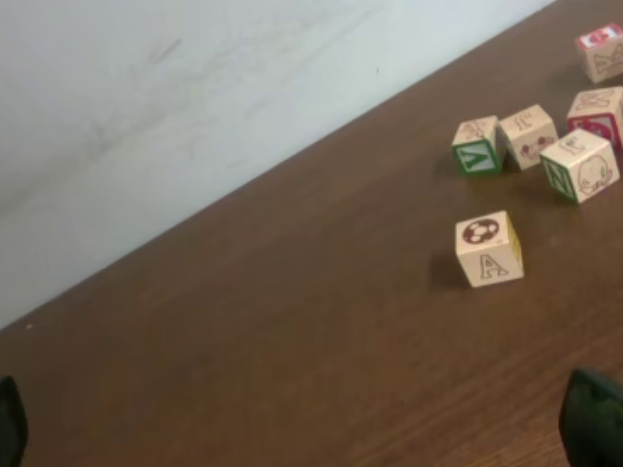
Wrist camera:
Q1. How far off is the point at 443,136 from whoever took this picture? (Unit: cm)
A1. Around 49.6 cm.

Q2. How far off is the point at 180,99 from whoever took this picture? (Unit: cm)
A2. Around 58.5 cm.

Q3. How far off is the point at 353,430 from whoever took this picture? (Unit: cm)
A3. Around 30.3 cm.

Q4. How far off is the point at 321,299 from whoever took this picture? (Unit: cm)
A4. Around 40.3 cm.

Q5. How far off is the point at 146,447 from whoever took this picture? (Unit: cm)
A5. Around 37.4 cm.

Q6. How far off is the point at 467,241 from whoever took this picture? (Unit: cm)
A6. Around 32.5 cm.

